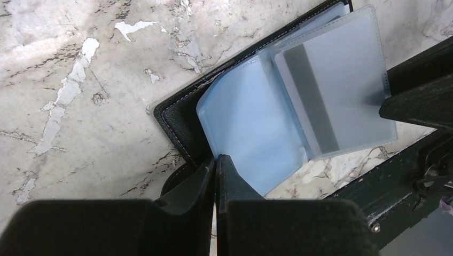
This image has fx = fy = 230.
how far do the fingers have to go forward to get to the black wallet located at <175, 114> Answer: 0.014 metres
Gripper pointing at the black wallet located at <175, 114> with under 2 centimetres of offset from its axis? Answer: no
